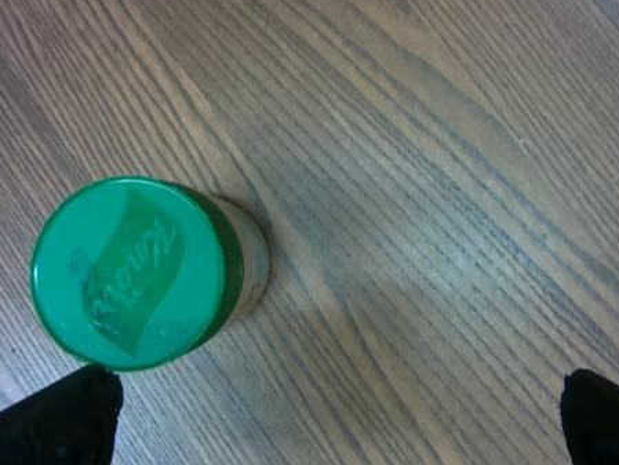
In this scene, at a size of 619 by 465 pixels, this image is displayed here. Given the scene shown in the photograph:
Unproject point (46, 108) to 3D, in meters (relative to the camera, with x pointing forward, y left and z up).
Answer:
(0.249, 0.139, 0.066)

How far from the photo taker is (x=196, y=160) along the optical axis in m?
0.240

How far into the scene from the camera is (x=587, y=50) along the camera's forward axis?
0.224 m

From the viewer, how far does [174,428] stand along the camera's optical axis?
23.5 centimetres

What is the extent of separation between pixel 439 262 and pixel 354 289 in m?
0.045

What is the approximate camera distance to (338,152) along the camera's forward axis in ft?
0.765

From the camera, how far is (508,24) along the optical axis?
0.228m

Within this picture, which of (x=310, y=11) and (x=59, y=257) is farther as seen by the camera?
(x=310, y=11)

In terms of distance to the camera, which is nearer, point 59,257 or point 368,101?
point 59,257

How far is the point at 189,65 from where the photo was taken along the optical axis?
0.243 meters

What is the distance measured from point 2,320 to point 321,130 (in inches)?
7.61

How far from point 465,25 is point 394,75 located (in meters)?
0.047

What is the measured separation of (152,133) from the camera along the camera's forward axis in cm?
24.3

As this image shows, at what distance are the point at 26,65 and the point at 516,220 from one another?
0.273m

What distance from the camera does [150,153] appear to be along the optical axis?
0.795 feet

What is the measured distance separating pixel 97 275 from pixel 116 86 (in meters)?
0.135

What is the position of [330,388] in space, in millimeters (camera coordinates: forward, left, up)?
(228, -11, -79)

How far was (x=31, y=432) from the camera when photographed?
7.4 cm

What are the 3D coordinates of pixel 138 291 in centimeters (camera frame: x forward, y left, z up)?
(15.1, 5.5, -1.9)

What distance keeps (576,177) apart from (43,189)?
0.280 meters

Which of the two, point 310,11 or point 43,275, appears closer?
point 43,275
